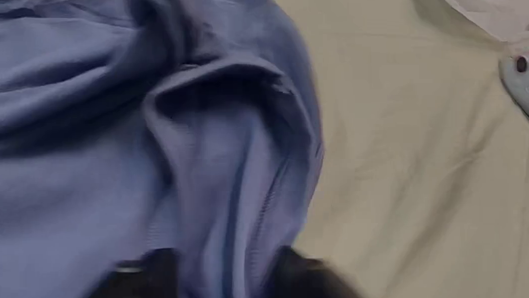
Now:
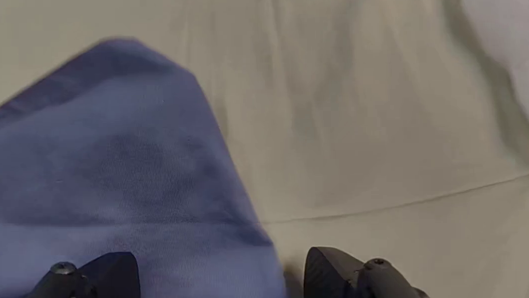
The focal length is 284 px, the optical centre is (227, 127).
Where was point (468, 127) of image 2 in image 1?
[380, 4]
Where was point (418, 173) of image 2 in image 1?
[326, 20]
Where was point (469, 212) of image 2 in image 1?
[380, 47]
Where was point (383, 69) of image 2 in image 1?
out of view
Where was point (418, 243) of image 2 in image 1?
[326, 55]
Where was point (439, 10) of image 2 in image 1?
out of view
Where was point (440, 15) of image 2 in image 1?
out of view
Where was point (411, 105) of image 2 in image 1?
out of view
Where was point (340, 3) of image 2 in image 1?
out of view
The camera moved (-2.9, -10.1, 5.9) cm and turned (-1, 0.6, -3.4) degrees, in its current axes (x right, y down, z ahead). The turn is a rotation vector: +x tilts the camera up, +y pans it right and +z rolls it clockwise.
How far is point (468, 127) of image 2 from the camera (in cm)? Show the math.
Same point in image 1: (380, 4)
Lens distortion: too large to triangulate
Depth ≈ 14.8 cm
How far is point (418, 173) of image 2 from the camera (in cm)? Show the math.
Same point in image 1: (326, 20)
Lens distortion: too large to triangulate
Depth ≈ 13.0 cm
